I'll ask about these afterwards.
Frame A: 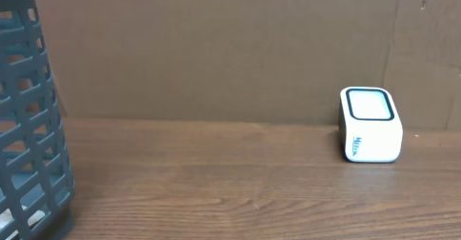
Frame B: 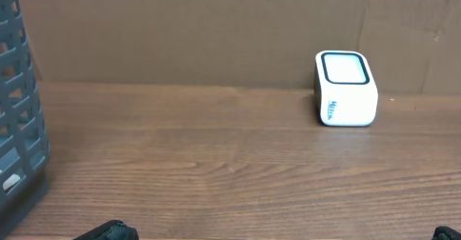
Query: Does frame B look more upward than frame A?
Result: No.
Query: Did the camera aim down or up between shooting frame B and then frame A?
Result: Up.
